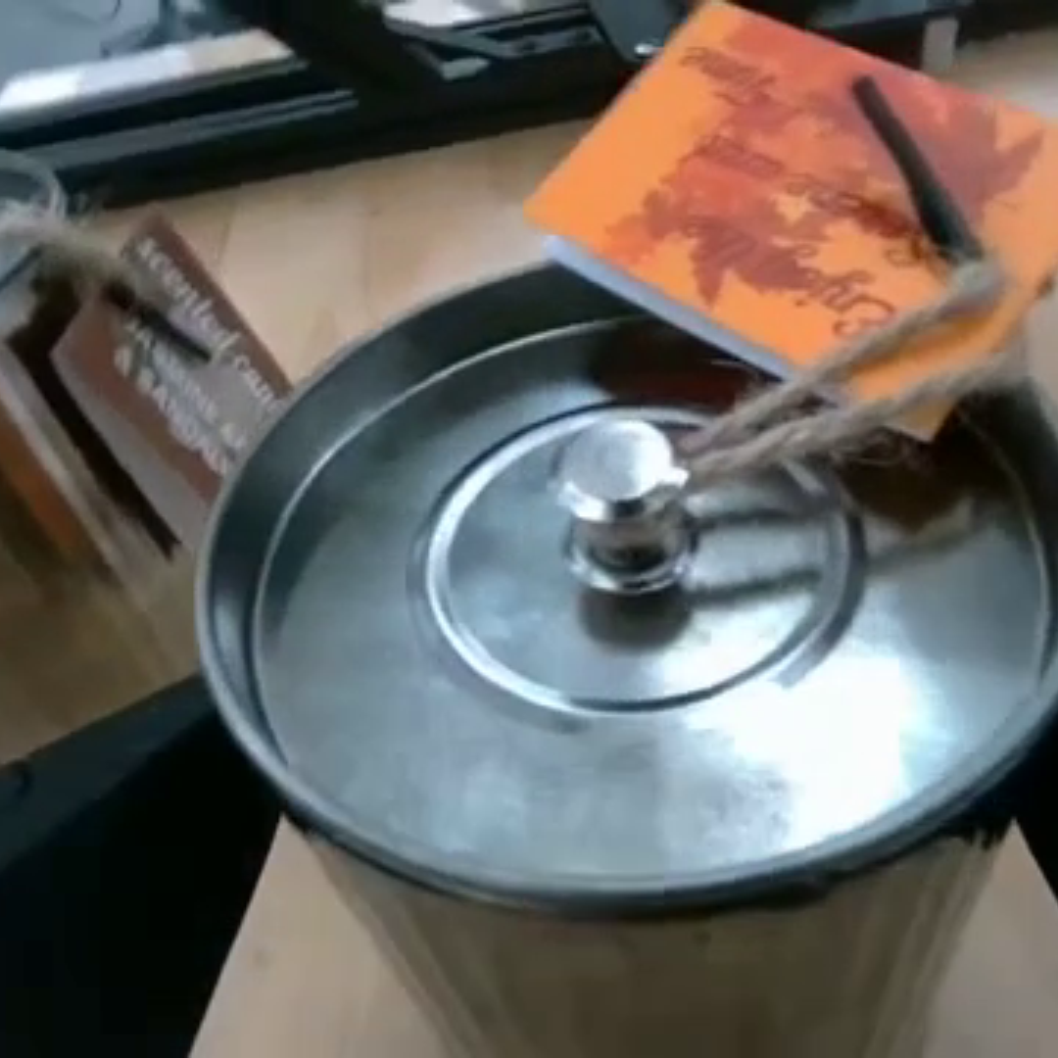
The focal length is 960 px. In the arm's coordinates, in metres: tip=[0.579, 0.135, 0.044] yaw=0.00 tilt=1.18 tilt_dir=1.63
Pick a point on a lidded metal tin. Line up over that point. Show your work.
Lidded metal tin: pixel (630, 648)
Where the gripper would land: (658, 685)
Error right in the picture ≈ -0.001 m
Error up in the picture ≈ -0.013 m, ignoring height (the point only appears above the landing spot because of the viewpoint)
Picture right, in the arm's axes = (cos(yaw), sin(yaw)) = (cos(0.00), sin(0.00)) = (1.000, 0.000)
Picture up, in the arm's axes = (-sin(yaw), cos(yaw)) = (0.000, 1.000)
Move = error right × picture right + error up × picture up = -0.001 × (1.000, 0.000) + (-0.013) × (0.000, 1.000) = (-0.001, -0.013) m
Target = tip + move = (0.579, 0.135) + (-0.001, -0.013) = (0.578, 0.122) m
Length of the move = √((-0.001)² + (-0.013)²) = 0.013 m
Already lined up (within 0.02 m)? 0.013 < 0.02, so yes
